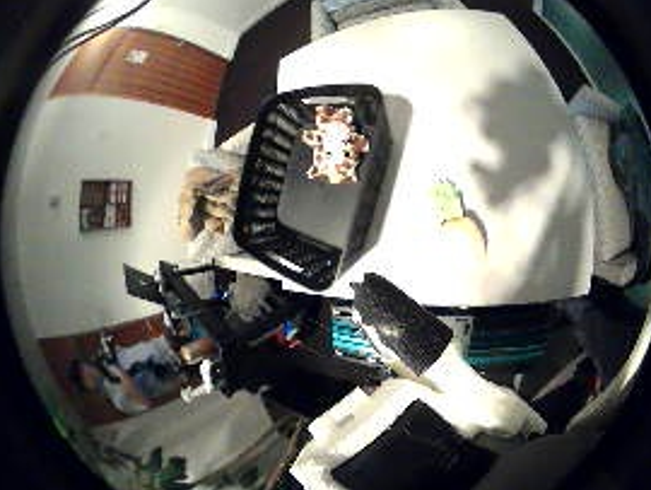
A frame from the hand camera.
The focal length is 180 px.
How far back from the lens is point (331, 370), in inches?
51.7
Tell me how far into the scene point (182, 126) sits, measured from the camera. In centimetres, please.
170.0
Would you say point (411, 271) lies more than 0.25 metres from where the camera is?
Yes.
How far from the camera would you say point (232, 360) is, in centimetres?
71.0
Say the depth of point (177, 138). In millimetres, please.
1688
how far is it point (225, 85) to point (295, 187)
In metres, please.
3.235
